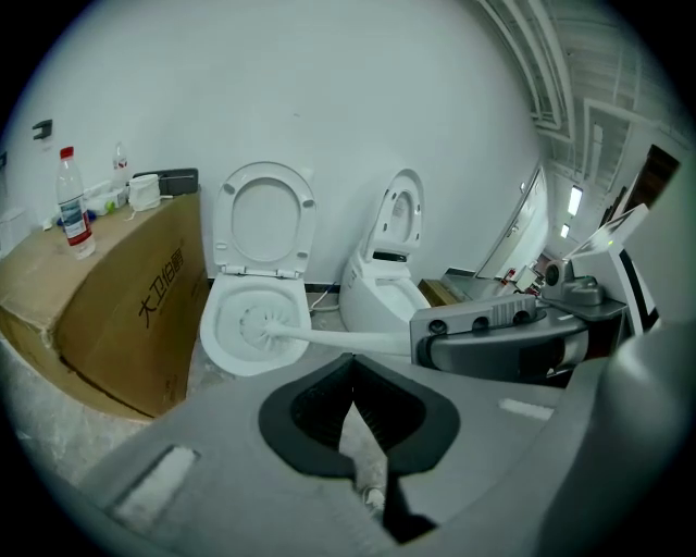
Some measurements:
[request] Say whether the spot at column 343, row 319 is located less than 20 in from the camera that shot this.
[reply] No.
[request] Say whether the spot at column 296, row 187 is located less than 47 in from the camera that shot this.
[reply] Yes.
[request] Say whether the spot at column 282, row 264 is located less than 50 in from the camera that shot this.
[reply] Yes.
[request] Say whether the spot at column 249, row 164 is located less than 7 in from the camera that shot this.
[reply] No.
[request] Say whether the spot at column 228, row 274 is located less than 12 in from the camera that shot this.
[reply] No.
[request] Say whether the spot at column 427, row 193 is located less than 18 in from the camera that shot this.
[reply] No.
